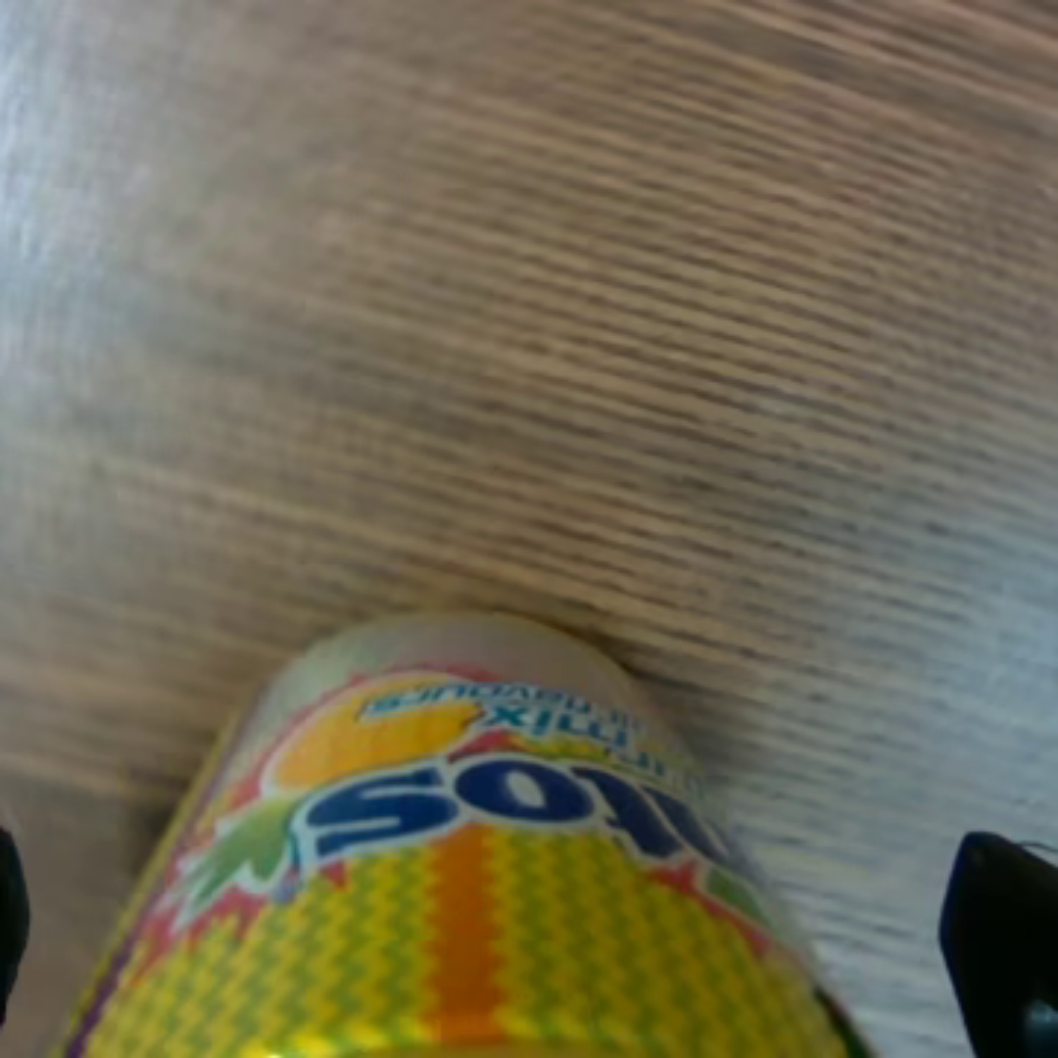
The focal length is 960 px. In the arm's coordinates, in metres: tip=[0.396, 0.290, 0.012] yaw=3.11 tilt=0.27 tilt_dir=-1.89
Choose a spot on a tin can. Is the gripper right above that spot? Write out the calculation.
Tin can: pixel (451, 880)
Where the gripper would land: (469, 773)
Offset right in the picture ≈ -0.005 m
Offset up in the picture ≈ 0.017 m (as if seen from straight overhead; perspective puts the point's pixel below the landing spot)
Picture right, in the arm's axes = (cos(yaw), sin(yaw)) = (cos(3.11), sin(3.11)) = (-1.000, 0.032)
Picture up, in the arm's axes = (-sin(yaw), cos(yaw)) = (-0.032, -1.000)
Move = offset right × picture right + offset up × picture up = -0.005 × (-1.000, 0.032) + 0.017 × (-0.032, -1.000) = (0.004, -0.017) m
Target = tip + move = (0.396, 0.290) + (0.004, -0.017) = (0.400, 0.273) m
Length of the move = √(0.004² + (-0.017)²) = 0.017 m
Lined up (within 0.02 m)? 0.017 < 0.02, so yes
